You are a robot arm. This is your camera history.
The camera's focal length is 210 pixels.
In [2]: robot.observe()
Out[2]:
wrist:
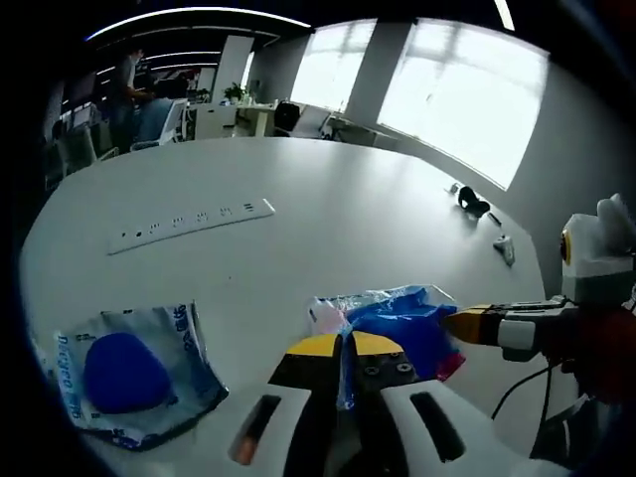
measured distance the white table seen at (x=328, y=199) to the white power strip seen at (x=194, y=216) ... 27.0 centimetres
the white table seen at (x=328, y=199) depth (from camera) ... 44.0 centimetres
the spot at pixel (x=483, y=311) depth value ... 13.0 centimetres
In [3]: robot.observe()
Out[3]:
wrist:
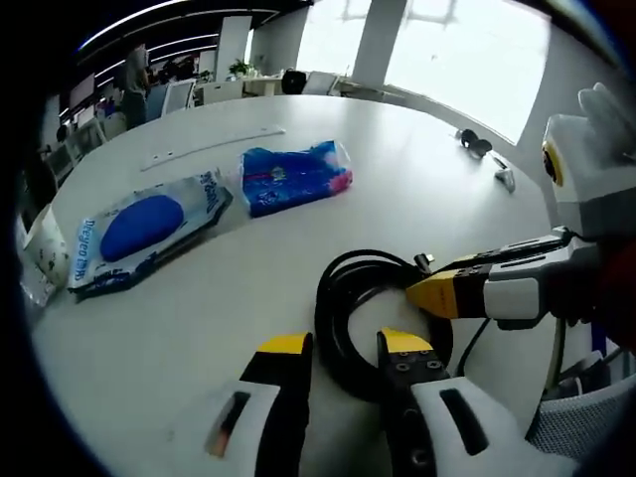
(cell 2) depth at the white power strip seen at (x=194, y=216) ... 27.7 centimetres
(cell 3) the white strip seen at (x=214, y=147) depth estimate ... 29.5 centimetres
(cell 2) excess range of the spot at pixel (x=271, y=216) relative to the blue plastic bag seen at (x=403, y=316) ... 18.1 centimetres
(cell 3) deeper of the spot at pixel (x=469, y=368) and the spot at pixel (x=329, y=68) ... The spot at pixel (x=329, y=68)
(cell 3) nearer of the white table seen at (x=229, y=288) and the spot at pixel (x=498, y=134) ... The white table seen at (x=229, y=288)
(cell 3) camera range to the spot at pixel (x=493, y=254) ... 12.0 centimetres
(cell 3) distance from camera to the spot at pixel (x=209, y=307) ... 12.3 centimetres
